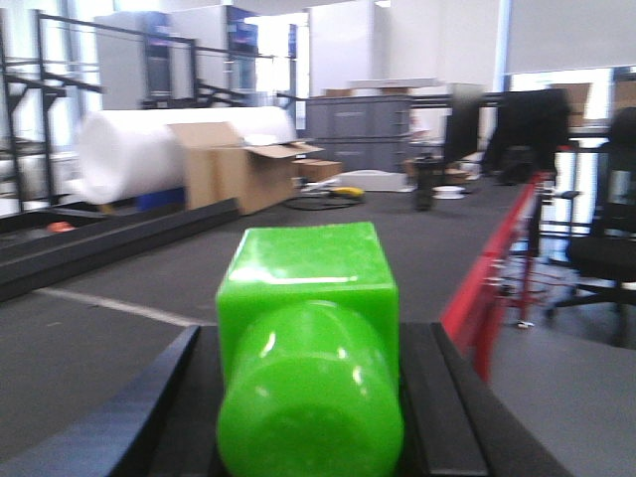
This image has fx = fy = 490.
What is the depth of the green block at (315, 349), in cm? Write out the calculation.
Real size ~ 3.5 cm
Opposite edges: (221, 350), (399, 349)
Apparent size = sqrt((399 - 221)**2 + (350 - 349)**2) = 178 px
Depth = focal length * real size / apparent size = 490 * 3.5 / 178 = 9.6 cm
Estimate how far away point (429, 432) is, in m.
0.083
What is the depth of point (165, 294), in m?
1.038
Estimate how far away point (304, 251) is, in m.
0.114
